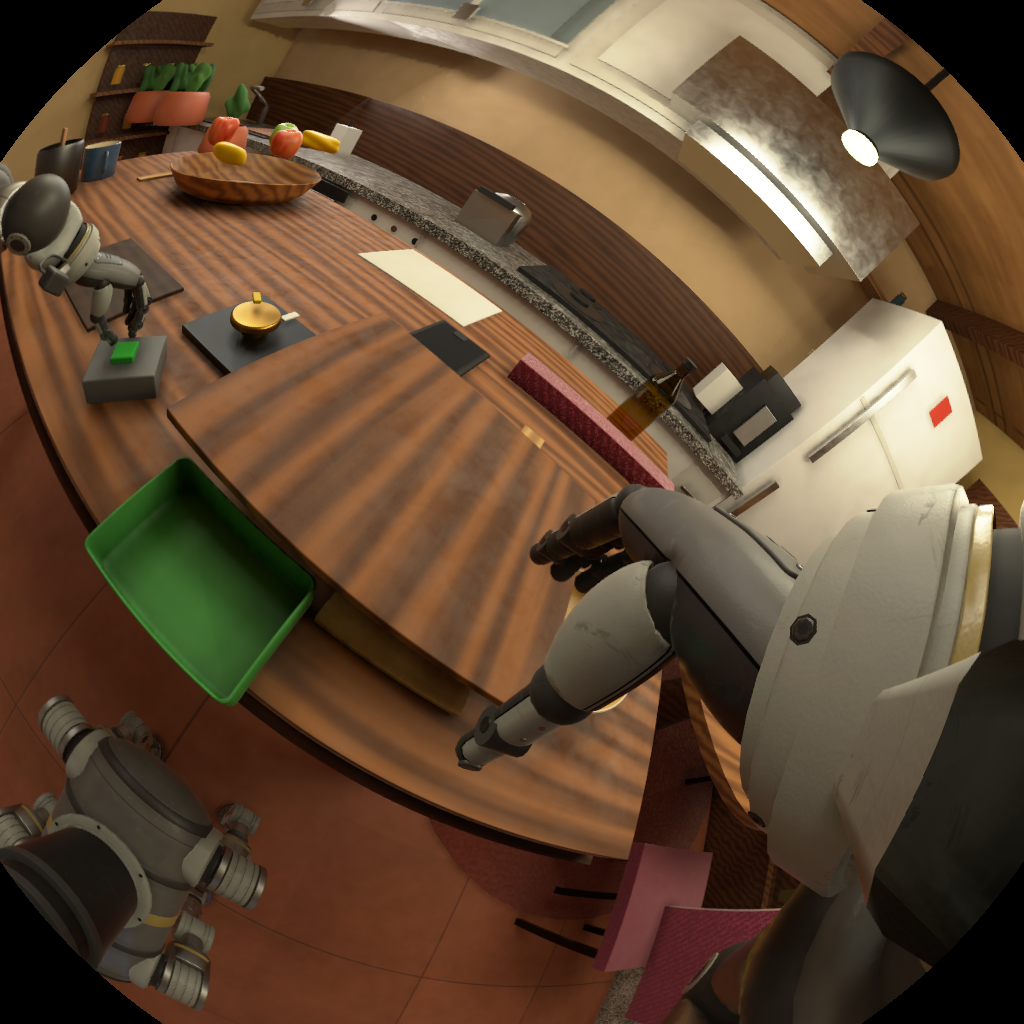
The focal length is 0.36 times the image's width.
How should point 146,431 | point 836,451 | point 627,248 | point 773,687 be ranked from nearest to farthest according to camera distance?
point 773,687 < point 146,431 < point 836,451 < point 627,248

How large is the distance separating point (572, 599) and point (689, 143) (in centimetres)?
178.1

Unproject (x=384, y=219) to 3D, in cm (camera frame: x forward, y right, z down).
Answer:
(121.9, -55.9, -128.2)

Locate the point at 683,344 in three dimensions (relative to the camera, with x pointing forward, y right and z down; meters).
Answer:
(2.004, 1.071, -1.046)

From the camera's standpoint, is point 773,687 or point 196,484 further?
point 196,484

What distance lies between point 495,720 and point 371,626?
0.820 feet

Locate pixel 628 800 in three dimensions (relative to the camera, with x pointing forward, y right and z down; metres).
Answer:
(0.354, 0.146, 0.361)

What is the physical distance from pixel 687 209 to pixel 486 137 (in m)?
1.374

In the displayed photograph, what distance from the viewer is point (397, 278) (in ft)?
2.333

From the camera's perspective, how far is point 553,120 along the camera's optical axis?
139.0 cm

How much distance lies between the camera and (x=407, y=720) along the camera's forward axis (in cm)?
29.0

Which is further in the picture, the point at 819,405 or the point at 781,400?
the point at 781,400

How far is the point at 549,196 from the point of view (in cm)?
168.1

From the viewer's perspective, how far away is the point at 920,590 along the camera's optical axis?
0.020m

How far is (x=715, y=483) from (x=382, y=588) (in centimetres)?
161.0

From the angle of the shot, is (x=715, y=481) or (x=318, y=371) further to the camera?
(x=715, y=481)

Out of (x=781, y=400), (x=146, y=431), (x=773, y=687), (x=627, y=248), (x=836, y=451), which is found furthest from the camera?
(x=627, y=248)

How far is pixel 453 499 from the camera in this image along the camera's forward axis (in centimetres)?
37.1

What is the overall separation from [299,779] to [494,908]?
81.0cm

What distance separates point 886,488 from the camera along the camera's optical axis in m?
1.196

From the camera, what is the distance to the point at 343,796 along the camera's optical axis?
80.3cm

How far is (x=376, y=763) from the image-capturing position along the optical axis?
252 mm

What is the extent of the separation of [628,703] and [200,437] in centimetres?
56.4
